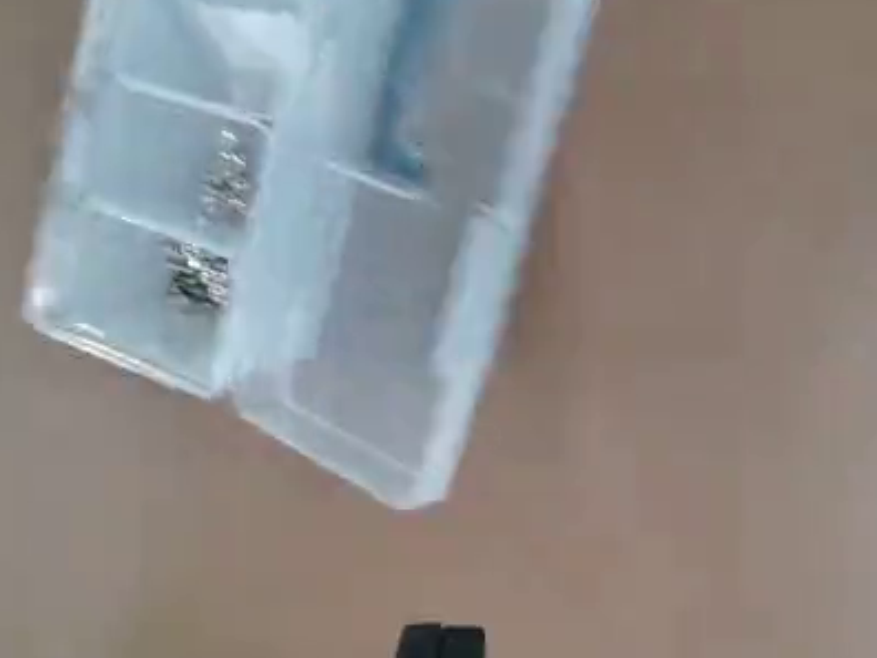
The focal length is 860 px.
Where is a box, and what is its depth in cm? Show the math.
Pixel: (337, 140)
Endpoints: (79, 42), (543, 175)
Size in pixels = √((543 − 79)² + (175 − 42)²) = 483 px
True size ≈ 20.9 cm
Depth = focal length × true size / size in pixels = 860 × 20.9 / 483 = 37.2 cm
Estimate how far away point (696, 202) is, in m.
0.39
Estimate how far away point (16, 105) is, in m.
0.51
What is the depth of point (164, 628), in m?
0.51
